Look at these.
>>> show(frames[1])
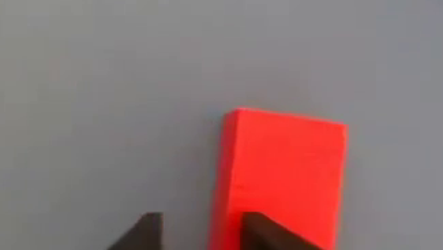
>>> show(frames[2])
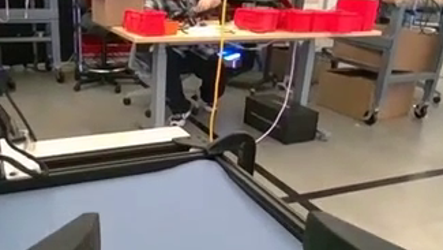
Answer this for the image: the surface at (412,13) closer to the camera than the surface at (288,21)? no
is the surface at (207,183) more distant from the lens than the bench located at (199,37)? no
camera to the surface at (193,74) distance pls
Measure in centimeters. I'd say 303.4 cm.
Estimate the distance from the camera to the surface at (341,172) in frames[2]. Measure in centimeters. I'd estimate 269.4 cm.
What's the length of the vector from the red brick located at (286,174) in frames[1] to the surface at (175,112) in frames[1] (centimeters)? Best guess: 3.2 cm.
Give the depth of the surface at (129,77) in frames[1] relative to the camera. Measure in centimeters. Close to 11.1 cm.
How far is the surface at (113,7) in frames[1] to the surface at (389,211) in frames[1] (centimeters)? Around 9.3 cm.
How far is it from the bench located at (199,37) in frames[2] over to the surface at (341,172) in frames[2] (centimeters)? roughly 114.5 cm
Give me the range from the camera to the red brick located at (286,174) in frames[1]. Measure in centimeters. About 10.5 cm.
